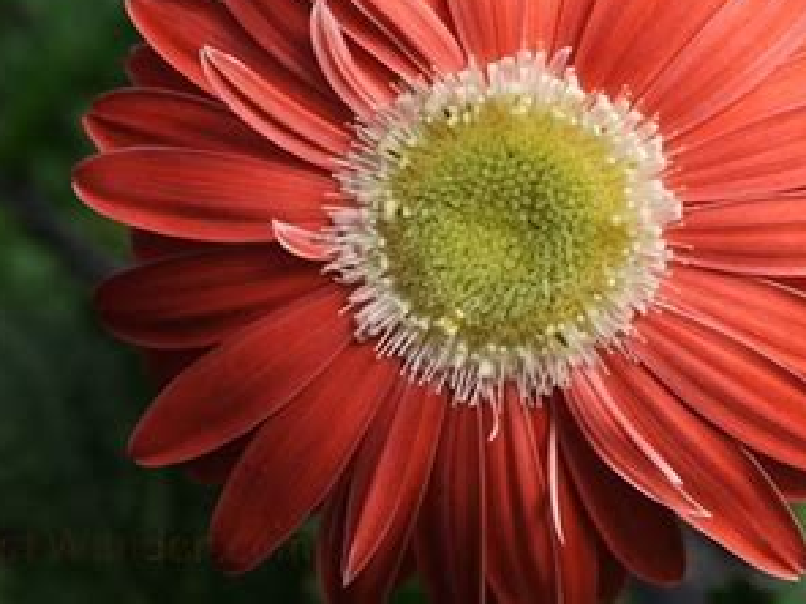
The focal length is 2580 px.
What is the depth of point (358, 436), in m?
0.28
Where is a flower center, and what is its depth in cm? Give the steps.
Location: (502, 227)
Edge pixels: (366, 336), (635, 112)
Apparent size = sqrt((635 - 366)^2 + (336 - 112)^2) = 350 px
Real size ≈ 3.9 cm
Depth = focal length * real size / apparent size = 2580 * 3.9 / 350 = 28.7 cm
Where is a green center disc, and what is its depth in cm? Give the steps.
Location: (505, 224)
Edge pixels: (388, 262), (627, 186)
Apparent size = sqrt((627 - 388)^2 + (262 - 186)^2) = 251 px
Real size ≈ 2.8 cm
Depth = focal length * real size / apparent size = 2580 * 2.8 / 251 = 28.8 cm
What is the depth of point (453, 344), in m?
0.29
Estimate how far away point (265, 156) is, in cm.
28.3
